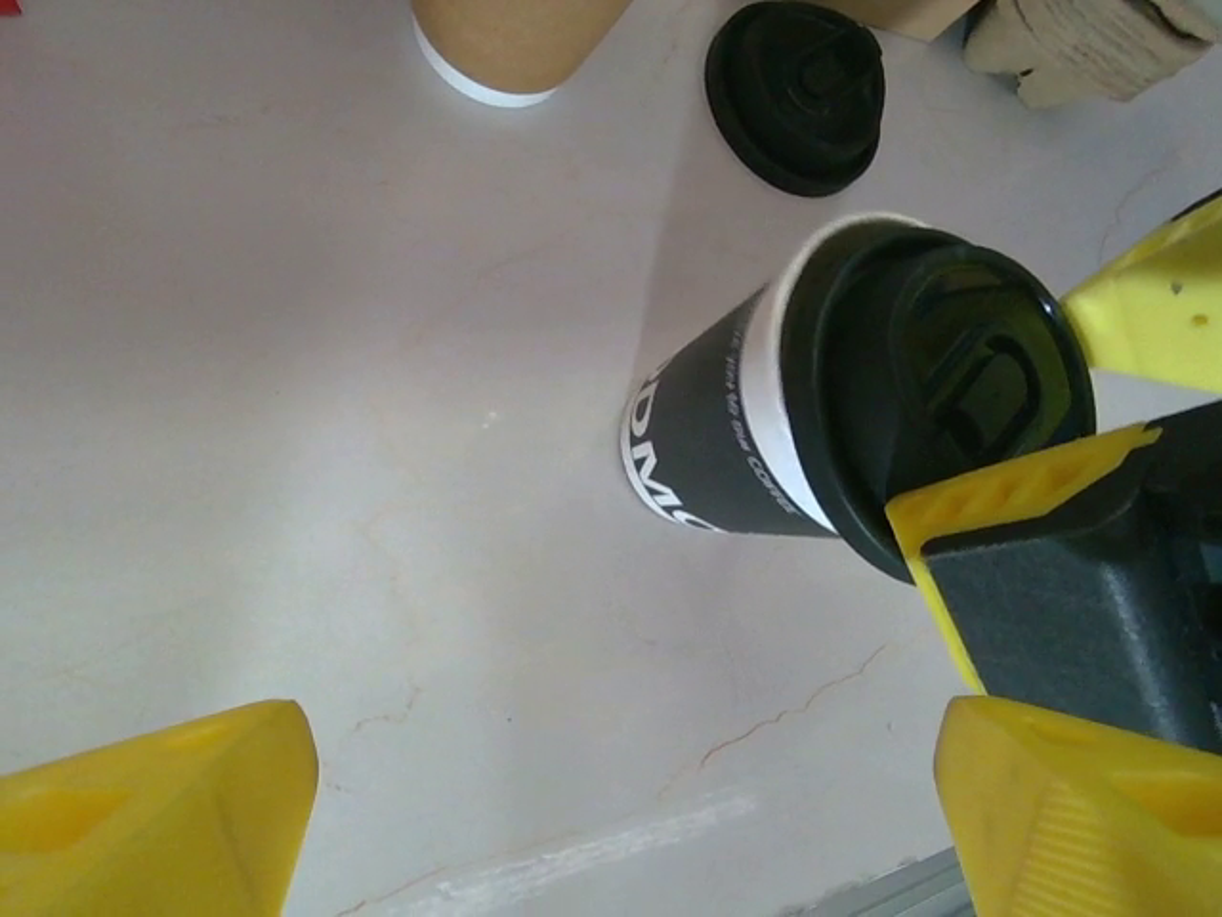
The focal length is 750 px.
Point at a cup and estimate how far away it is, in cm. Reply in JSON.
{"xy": [905, 362], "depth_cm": 16.2}
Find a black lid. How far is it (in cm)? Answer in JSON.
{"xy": [795, 85], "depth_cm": 31.1}
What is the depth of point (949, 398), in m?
0.169
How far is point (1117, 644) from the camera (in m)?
0.106
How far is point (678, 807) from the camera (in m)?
0.261
